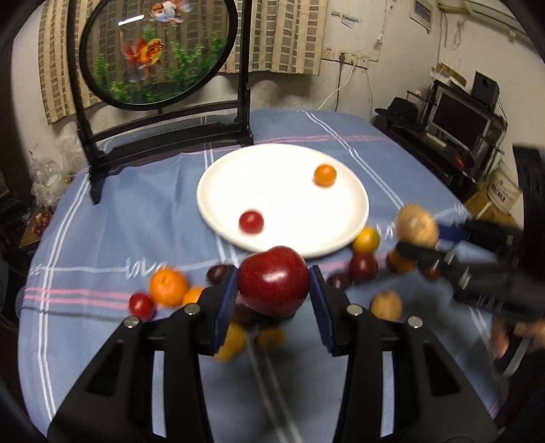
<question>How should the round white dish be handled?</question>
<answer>Keep it level and grip the rim gently.</answer>
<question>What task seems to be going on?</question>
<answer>Moving fruit with grippers, perhaps onto a plate.</answer>
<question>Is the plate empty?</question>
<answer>No, there are two pieces of fruit on it.</answer>
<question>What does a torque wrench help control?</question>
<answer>How tightly a bolt is turned.</answer>
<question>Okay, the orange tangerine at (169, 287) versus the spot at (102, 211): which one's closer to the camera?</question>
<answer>the orange tangerine</answer>
